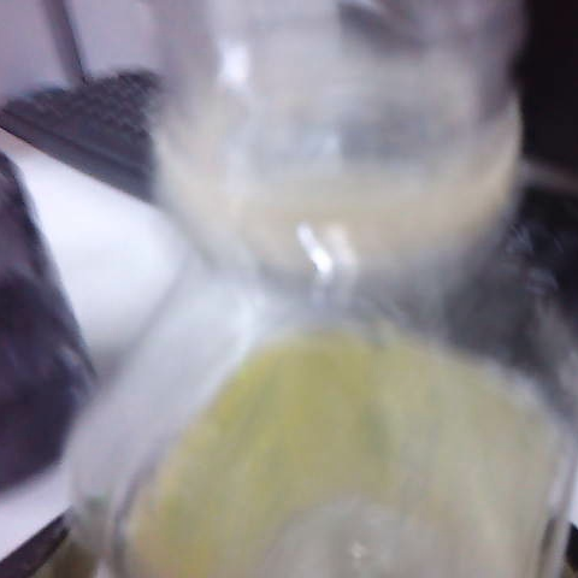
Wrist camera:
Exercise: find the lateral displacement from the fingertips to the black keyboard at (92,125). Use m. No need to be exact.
0.20 meters left

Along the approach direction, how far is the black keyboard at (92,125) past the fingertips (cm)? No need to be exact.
~34 centimeters

